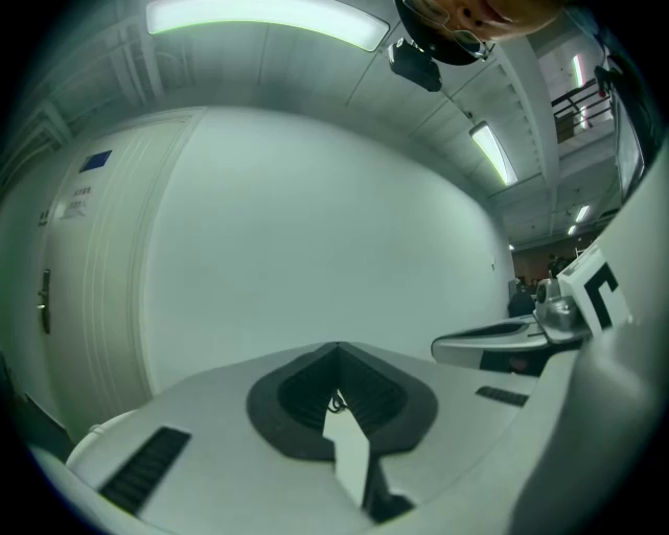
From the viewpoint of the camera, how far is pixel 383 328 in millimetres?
643

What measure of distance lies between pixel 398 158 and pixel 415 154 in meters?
0.237

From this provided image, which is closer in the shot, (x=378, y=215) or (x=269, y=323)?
(x=269, y=323)

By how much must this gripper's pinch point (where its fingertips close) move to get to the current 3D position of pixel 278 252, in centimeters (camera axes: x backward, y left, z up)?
(-41.3, 20.5, 10.0)

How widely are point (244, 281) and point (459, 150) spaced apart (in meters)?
1.698

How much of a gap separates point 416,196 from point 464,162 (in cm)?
83.8

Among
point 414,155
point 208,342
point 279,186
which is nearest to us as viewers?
point 208,342

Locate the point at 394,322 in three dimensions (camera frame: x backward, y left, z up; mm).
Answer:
(-671, -267, -257)

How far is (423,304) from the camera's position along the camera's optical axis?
75.7cm

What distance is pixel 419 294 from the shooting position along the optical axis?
0.754 metres

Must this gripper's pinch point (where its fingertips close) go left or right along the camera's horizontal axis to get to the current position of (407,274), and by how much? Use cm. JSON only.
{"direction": "right", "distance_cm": 34.1}

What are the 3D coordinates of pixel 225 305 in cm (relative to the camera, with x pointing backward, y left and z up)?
(-43.2, 34.9, -12.6)

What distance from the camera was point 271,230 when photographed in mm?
522

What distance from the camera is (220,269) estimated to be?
439 mm

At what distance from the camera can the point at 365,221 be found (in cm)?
68.0

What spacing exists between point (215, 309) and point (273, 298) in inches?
7.50

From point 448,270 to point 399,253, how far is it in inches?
17.64

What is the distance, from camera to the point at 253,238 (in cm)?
49.4

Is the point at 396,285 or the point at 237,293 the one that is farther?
the point at 396,285

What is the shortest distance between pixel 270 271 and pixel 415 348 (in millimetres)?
774

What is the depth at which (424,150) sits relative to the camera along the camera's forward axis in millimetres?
1000

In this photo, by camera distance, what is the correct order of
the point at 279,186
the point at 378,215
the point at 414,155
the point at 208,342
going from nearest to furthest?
the point at 208,342 < the point at 279,186 < the point at 378,215 < the point at 414,155

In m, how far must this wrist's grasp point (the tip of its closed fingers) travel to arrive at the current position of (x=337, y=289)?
0.480

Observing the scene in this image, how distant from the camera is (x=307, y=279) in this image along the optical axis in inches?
21.70

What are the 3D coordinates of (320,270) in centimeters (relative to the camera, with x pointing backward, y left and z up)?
(-57.4, 5.6, -1.5)

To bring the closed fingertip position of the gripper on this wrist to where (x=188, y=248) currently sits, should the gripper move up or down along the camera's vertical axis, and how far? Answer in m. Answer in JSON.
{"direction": "up", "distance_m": 0.112}

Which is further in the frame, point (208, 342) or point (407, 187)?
point (407, 187)
